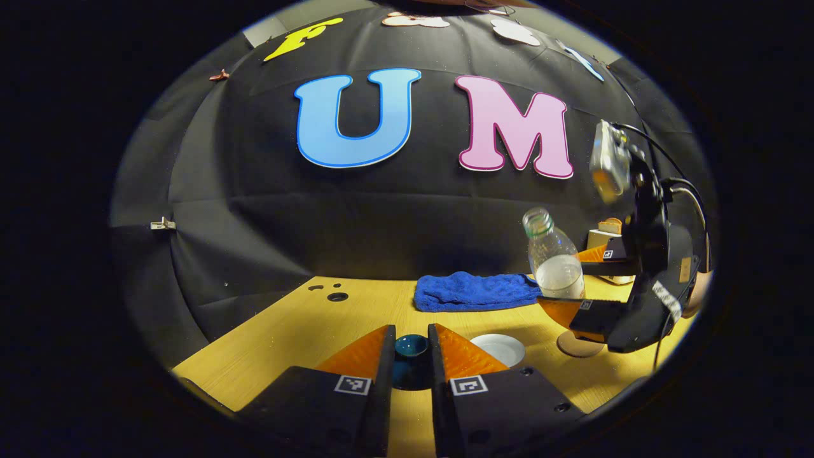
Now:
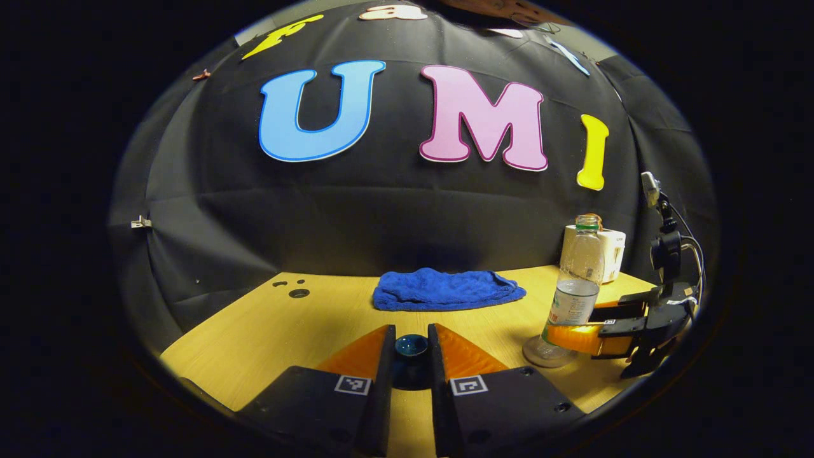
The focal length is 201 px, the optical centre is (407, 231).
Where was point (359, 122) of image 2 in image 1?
[401, 130]
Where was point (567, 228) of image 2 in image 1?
[591, 232]
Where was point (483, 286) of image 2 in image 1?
[516, 288]
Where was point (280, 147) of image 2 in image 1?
[321, 153]
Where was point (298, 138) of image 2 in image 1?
[339, 144]
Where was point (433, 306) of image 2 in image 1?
[472, 306]
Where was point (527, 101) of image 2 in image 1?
[553, 111]
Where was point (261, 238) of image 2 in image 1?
[296, 242]
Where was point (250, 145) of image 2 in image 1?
[287, 150]
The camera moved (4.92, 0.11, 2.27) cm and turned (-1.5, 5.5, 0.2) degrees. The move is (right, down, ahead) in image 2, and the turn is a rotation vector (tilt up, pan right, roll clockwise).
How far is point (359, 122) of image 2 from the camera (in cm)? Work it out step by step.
In image 1: (401, 130)
Lens distortion: too large to triangulate
Depth ≈ 36.5 cm
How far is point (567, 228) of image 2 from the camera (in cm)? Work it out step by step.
In image 1: (591, 232)
Lens distortion: too large to triangulate
Depth ≈ 47.7 cm
